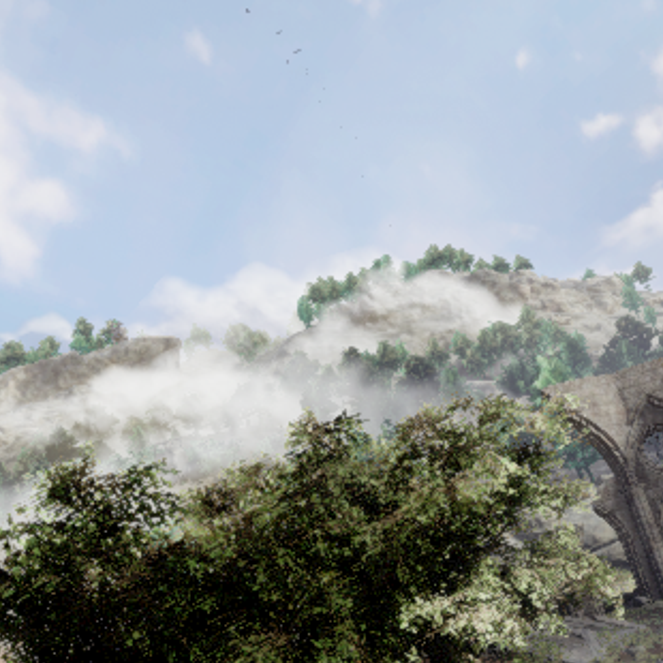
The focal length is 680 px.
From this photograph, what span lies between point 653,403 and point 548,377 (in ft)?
82.1

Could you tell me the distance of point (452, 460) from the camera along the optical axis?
16694mm

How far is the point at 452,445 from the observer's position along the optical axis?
17.3 meters

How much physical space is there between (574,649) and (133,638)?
852 inches

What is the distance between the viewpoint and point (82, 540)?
32.6ft

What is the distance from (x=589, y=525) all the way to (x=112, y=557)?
3988 cm

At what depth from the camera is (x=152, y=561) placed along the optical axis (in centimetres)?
766

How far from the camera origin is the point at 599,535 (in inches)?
1643

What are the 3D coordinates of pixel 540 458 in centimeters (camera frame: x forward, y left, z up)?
(1488, -465, -288)

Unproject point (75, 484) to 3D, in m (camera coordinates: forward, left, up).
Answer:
(11.22, 4.06, -2.50)

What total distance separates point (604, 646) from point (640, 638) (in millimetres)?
1329

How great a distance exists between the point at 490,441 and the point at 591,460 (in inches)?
1553

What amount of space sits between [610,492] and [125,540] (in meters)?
24.3

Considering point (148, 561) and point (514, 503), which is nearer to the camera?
point (148, 561)

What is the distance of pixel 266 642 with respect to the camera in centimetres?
771

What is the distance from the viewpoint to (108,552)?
10.8 metres

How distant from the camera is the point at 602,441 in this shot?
96.4ft

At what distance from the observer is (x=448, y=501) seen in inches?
435

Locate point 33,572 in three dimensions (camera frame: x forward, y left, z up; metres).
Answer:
(9.18, 3.88, -3.19)
